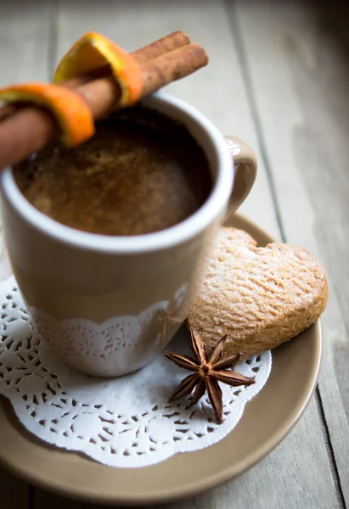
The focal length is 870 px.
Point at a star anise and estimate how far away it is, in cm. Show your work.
Position in the image: (207, 373)
Edge pixels: (190, 329), (222, 422)
Apparent span = √((222 − 190)² + (422 − 329)²) = 98 px
True span ≈ 3.3 cm
Distance = focal length × true span / apparent span = 870 × 3.3 / 98 = 29.3 cm
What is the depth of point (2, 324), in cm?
30.6
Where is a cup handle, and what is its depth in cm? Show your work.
Position in the image: (241, 171)
Edge pixels: (234, 211), (241, 141)
Apparent span = √((241 − 234)² + (211 − 141)²) = 70 px
True span ≈ 2.4 cm
Distance = focal length × true span / apparent span = 870 × 2.4 / 70 = 29.8 cm
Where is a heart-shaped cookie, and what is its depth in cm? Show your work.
Position in the image: (257, 293)
Edge pixels: (188, 319), (323, 270)
Apparent span = √((323 − 188)² + (319 − 270)²) = 144 px
True span ≈ 5.0 cm
Distance = focal length × true span / apparent span = 870 × 5.0 / 144 = 30.2 cm
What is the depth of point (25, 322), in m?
0.308
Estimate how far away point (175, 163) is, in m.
0.275
